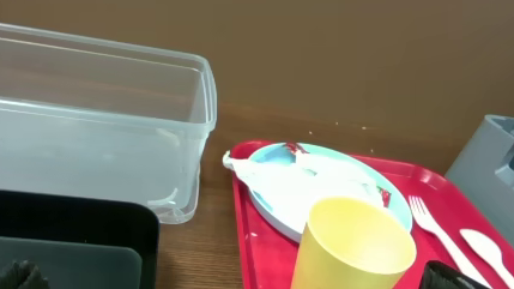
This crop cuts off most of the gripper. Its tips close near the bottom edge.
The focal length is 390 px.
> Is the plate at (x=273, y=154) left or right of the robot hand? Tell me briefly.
Pretty sure it's right.
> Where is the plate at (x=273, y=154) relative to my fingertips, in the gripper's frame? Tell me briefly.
It's 4.9 cm right, 14.8 cm down and 35.1 cm forward.
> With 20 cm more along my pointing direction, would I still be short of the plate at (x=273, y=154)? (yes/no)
yes
